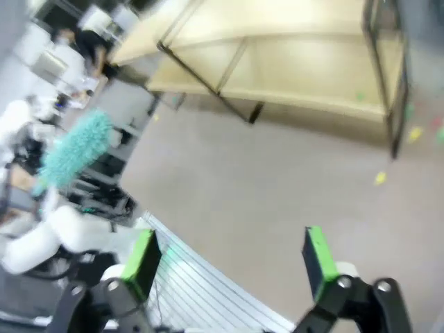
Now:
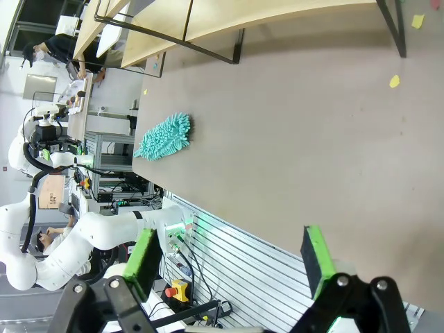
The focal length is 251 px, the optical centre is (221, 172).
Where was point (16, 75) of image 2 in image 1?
[34, 46]
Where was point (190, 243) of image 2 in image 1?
hidden
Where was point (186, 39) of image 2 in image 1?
[220, 90]
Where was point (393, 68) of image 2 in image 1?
[382, 166]
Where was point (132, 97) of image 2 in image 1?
[130, 113]
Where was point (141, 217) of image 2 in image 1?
[114, 230]
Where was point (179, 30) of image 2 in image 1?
[213, 78]
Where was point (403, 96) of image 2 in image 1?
[381, 191]
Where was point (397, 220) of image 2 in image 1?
hidden
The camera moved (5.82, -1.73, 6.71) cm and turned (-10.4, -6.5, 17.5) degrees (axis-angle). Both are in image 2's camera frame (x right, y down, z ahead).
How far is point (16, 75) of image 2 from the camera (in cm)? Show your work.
Same point in image 1: (34, 46)
Lens distortion: too large to triangulate
Estimated depth ≈ 437.1 cm
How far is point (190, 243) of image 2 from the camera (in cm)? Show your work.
Same point in image 1: hidden, so can't triangulate
Estimated depth ≈ 95.1 cm
